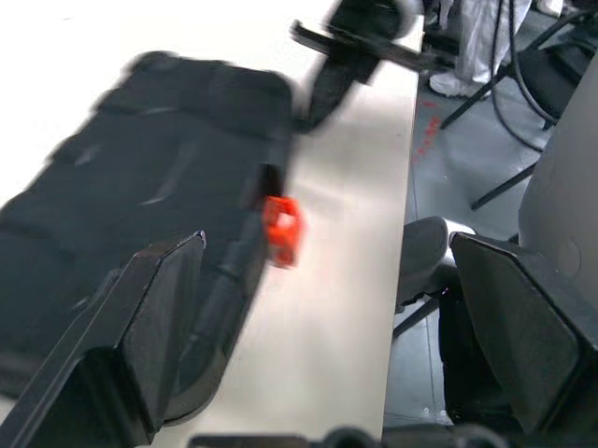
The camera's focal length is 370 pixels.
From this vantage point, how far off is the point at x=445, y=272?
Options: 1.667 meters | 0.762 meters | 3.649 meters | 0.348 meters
0.348 meters
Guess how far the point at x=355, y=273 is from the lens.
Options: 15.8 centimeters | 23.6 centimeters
23.6 centimeters
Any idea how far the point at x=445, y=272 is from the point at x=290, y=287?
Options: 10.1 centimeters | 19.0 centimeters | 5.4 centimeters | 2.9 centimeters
19.0 centimeters
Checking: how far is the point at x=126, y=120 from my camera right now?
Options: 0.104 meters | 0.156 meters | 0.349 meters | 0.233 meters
0.233 meters
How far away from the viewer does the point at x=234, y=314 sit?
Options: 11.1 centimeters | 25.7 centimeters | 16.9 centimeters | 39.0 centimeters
16.9 centimeters
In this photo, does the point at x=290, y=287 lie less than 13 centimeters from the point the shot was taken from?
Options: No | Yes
No
